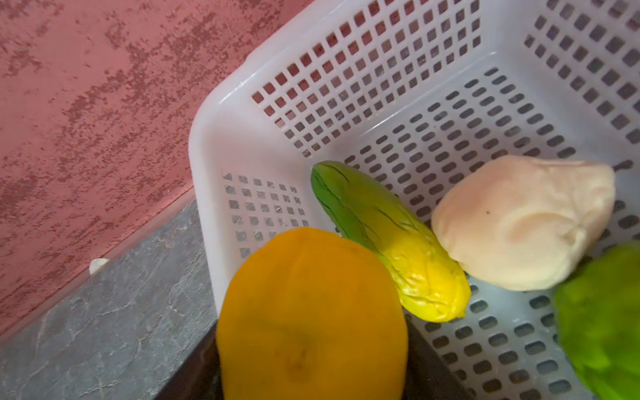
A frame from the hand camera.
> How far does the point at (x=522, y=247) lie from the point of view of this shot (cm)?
13.7 cm
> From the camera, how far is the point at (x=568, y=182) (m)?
0.134 m
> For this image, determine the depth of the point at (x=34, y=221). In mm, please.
272 mm
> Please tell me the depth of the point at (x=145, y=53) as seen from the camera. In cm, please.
18.9 cm
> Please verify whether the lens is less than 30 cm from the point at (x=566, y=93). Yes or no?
yes
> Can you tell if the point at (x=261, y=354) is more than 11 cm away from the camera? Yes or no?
no
